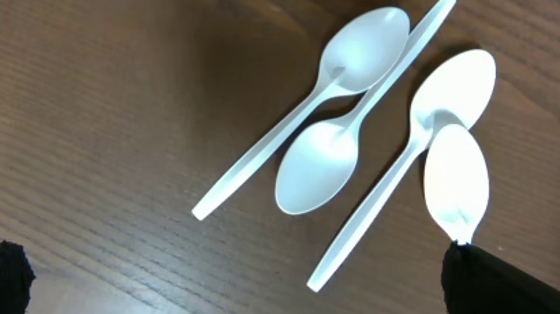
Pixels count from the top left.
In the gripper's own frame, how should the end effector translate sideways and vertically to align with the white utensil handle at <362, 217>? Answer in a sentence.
It's 77 mm to the right and 96 mm down in the gripper's frame.
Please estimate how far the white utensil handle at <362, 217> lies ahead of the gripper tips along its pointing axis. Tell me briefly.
132 mm in the pointing direction.
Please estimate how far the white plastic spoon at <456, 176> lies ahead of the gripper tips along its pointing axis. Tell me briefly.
139 mm in the pointing direction.
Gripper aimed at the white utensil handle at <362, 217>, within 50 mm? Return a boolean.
false
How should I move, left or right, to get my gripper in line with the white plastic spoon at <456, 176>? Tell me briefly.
Confirmed: right.
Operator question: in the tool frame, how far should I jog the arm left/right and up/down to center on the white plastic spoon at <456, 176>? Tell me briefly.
It's 129 mm to the right and 72 mm down.
